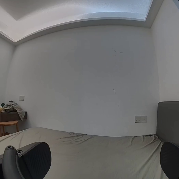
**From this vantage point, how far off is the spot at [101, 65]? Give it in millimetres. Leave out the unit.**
1430

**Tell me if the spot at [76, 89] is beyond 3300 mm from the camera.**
no

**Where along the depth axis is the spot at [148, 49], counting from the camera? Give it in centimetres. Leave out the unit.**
130.6

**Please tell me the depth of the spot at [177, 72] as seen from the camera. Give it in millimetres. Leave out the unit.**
744

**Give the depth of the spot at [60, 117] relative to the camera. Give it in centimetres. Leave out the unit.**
146.6

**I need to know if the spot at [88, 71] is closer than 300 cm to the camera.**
yes

